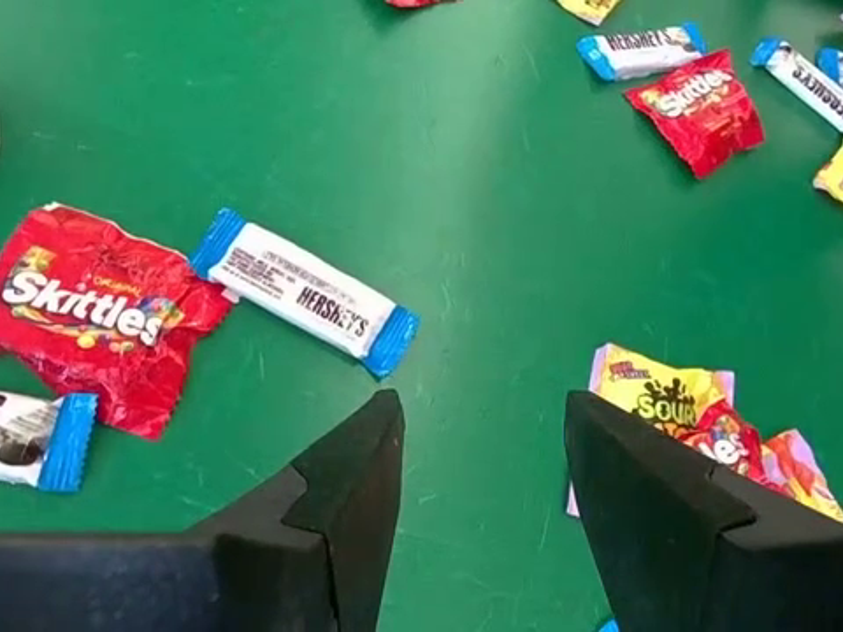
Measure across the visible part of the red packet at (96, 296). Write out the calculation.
True span ≈ 6.8 cm
Edges: (54, 389), (127, 231)
Span in the image = √((127 − 54)² + (389 − 231)²) = 174 px
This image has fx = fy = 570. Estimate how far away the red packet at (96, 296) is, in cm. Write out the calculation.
Distance from the camera = focal length × true span / span in the image = 570 × 6.8 / 174 = 22.3 cm
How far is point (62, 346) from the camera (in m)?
0.202
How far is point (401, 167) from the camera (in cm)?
28.0
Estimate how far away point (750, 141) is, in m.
0.345
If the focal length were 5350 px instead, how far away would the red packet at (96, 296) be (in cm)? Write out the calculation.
Distance from the camera = focal length × true span / span in the image = 5350 × 6.8 / 174 = 209.1 cm
